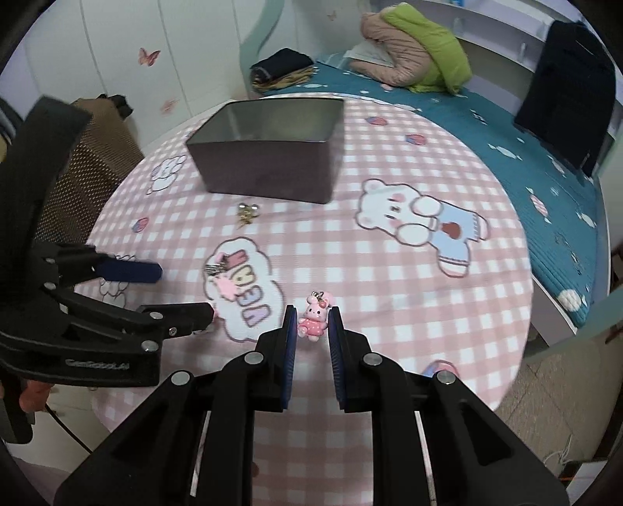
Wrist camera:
[request] Which is more close to camera, the desk at pixel <389, 272> or the pink bunny charm at pixel <313, 317>? Use a full sentence.
[reply] Out of the desk at pixel <389, 272> and the pink bunny charm at pixel <313, 317>, closest to the camera is the pink bunny charm.
[request] What is the distance between the padded jackets at pixel <412, 58> and point <279, 370>, measured point to point (metres)? Use a full sentence.
[reply] The estimated distance from point <279, 370> to the padded jackets at pixel <412, 58> is 1.393 m.
[request] Estimate the distance from the camera to the padded jackets at pixel <412, 58>. Use metres. Use a full sentence.
[reply] The padded jackets at pixel <412, 58> are at a depth of 0.842 m.
